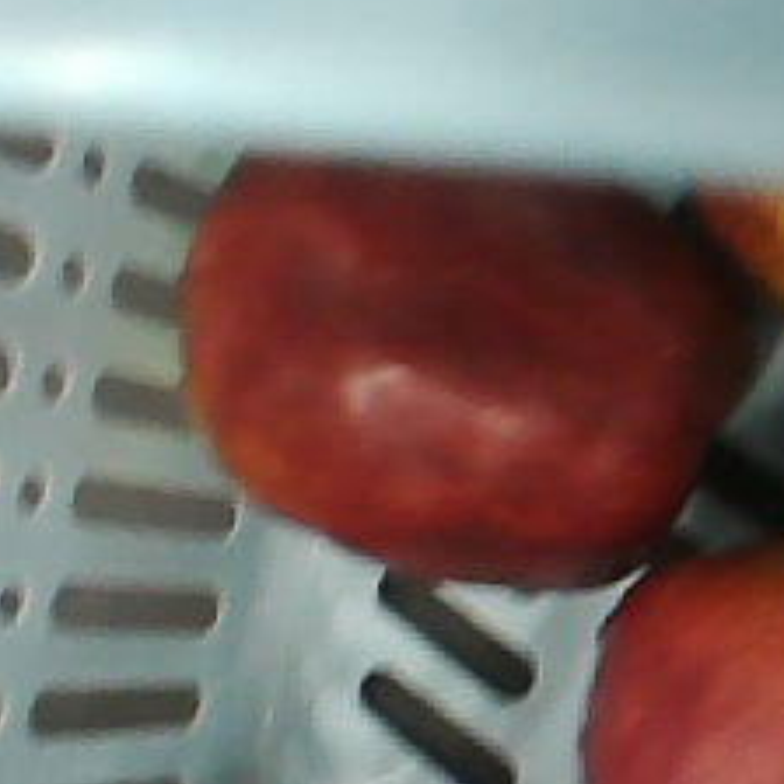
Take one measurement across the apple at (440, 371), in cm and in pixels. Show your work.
Physical span ≈ 7.9 cm
Edge pixels: (187, 344), (733, 403)
Apparent span = √((733 − 187)² + (403 − 344)²) = 549 px
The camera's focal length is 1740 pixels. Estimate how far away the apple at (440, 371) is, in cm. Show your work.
Distance from the camera = focal length × physical span / apparent span = 1740 × 7.9 / 549 = 25.0 cm
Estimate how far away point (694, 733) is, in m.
0.219
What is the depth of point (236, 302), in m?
0.251
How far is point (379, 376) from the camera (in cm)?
23.8
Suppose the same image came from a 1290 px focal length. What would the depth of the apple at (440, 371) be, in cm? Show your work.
Distance from the camera = focal length × physical span / apparent span = 1290 × 7.9 / 549 = 18.6 cm
